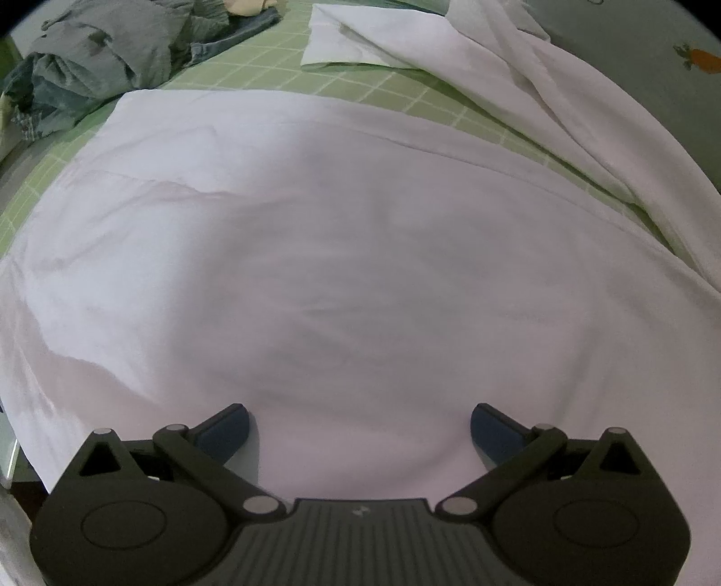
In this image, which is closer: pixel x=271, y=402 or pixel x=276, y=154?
Pixel x=271, y=402

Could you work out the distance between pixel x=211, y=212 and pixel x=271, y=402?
Approximately 123 mm

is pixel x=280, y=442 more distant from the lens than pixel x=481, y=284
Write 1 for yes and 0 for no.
0

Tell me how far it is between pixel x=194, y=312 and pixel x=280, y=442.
Approximately 82 mm

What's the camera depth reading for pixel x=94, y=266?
Approximately 177 mm

